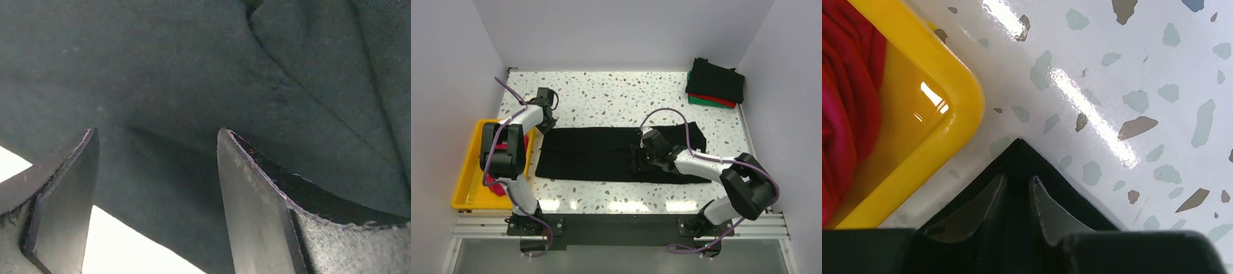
For alignment with the cloth located at column 135, row 23, what lateral step should the arm take in millimetres?
left by 9 millimetres
The cloth located at column 135, row 23: still ahead of the fingertips after they advance 20 millimetres in the direction they face?
[A] No [B] Yes
B
